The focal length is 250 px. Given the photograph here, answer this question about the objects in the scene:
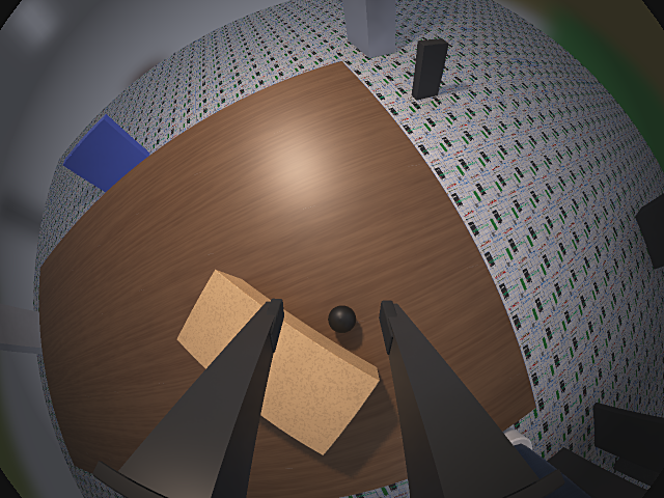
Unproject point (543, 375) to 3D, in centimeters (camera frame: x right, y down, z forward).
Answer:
(116.1, 69.3, 88.1)

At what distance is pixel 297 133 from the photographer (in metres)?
0.471

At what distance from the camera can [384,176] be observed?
1.361ft

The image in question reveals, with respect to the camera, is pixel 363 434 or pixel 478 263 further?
pixel 478 263

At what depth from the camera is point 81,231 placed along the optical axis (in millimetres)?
530

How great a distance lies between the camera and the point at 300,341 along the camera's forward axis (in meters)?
0.277

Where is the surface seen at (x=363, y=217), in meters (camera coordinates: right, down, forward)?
(0.052, -0.052, 0.399)

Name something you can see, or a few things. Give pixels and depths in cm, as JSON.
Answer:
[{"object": "ball", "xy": [341, 319], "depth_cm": 32.1}, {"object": "box", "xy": [300, 365], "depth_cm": 26.9}]

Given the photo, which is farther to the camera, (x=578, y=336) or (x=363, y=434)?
(x=578, y=336)

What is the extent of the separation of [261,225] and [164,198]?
0.948 feet

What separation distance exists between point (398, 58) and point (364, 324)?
223.6 centimetres

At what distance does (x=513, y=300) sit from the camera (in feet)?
3.392

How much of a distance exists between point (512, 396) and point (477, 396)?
0.070 meters

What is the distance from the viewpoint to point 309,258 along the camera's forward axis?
392 mm

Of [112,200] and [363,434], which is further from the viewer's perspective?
[112,200]

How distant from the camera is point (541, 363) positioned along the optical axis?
2.964 feet

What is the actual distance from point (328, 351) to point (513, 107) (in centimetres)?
219.7

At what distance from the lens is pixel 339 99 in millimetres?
486
